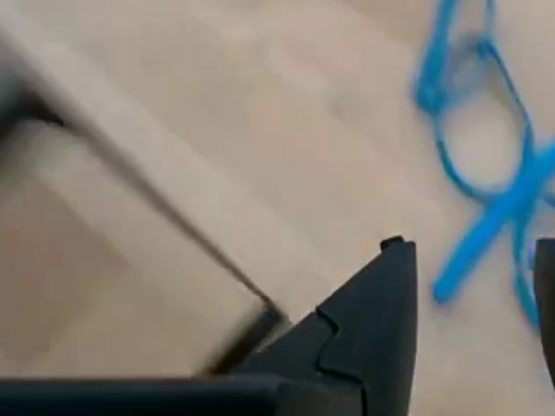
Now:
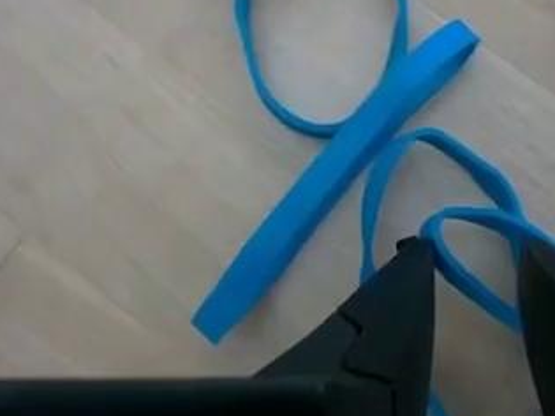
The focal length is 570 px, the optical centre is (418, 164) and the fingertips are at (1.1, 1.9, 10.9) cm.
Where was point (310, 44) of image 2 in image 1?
[478, 149]
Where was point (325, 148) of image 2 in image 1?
[494, 205]
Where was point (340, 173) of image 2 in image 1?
[503, 219]
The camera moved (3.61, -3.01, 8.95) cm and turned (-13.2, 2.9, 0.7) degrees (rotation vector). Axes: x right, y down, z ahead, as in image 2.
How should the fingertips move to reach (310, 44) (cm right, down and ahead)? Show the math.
In image 1: (478, 149)
Lens distortion: small
With the camera's turn undone = (478, 149) rotated by (13.2, -2.9, -0.7) degrees = (449, 14)
Disparity in x = 449 - 310 = 139 px
Pixels from centre = 449 - 418 = 31 px
Depth = (focal length * move right - pixels from centre * move ahead) / disparity = (570 * 3.61 - 31 * 8.95) / 139 = (2057.7 - 277.45) / 139 = 1780.25 / 139 = 12.8 cm
Right of the camera = (x - centre x) * depth / focal length = (310 - 418) * 12.8 / 570 = -2.4 cm
Down from the camera = (y - centre y) * depth / focal length = (44 - 164) * 12.8 / 570 = -2.7 cm
From the fingertips = (right, down, depth) - fingertips = (-2.4, -2.7, 12.8) - (1.1, 1.9, 10.9) = (-3.5, -4.6, 1.9) cm
Would the fingertips close on that exact spot? no
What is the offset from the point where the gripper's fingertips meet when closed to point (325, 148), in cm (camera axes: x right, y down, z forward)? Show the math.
In image 1: (494, 205)
Lens distortion: small
With the camera's turn undone = (494, 205) rotated by (13.2, -2.9, -0.7) degrees = (465, 72)
Disparity in x = 465 - 325 = 140 px
Pixels from centre = 465 - 418 = 47 px
Depth = (focal length * move right - pixels from centre * move ahead) / disparity = (570 * 3.61 - 47 * 8.95) / 140 = (2057.7 - 420.65) / 140 = 1637.05 / 140 = 11.7 cm
Right of the camera = (x - centre x) * depth / focal length = (325 - 418) * 11.7 / 570 = -1.9 cm
Down from the camera = (y - centre y) * depth / focal length = (148 - 164) * 11.7 / 570 = -0.3 cm
From the fingertips = (right, down, depth) - fingertips = (-1.9, -0.3, 11.7) - (1.1, 1.9, 10.9) = (-3.0, -2.2, 0.8) cm
Would the fingertips close on that exact spot? maybe
